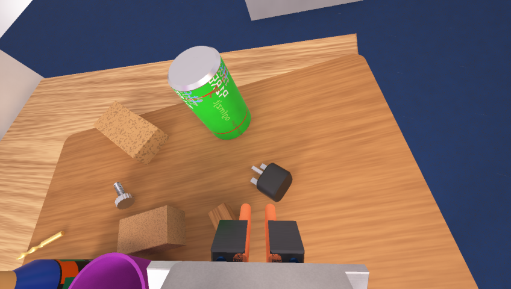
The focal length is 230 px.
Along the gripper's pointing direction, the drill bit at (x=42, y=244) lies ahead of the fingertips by 14.8 cm.
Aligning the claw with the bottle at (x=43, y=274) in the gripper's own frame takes 21.8 cm left and 9.2 cm down.
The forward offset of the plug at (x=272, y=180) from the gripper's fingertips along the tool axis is 9.0 cm.
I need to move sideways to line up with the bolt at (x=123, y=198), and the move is 19.1 cm left.
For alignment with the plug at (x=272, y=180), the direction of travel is right.
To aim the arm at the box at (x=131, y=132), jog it 20.2 cm left and 2.8 cm up.
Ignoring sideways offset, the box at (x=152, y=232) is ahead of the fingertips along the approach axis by 8.4 cm.
